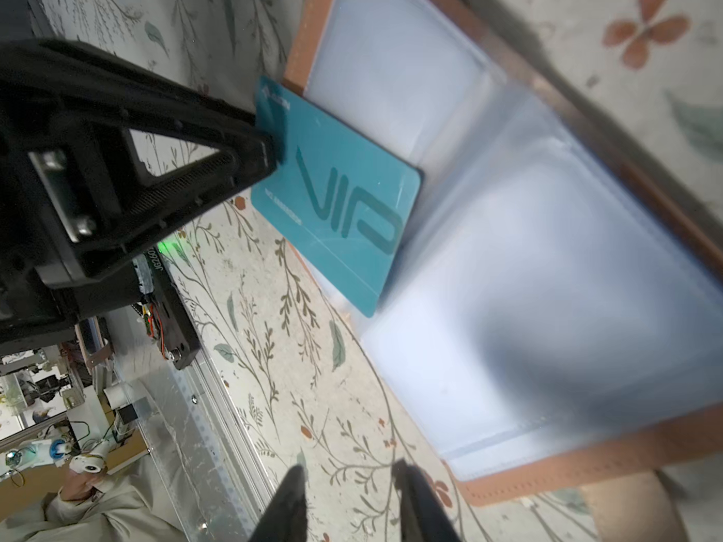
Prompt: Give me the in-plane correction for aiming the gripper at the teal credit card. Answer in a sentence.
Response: That's 0.9 centimeters to the left and 6.0 centimeters up.

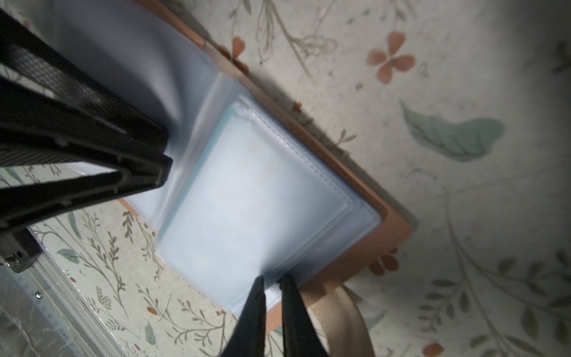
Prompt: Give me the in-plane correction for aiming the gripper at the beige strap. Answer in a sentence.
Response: That's 2.7 centimeters to the right and 0.5 centimeters down.

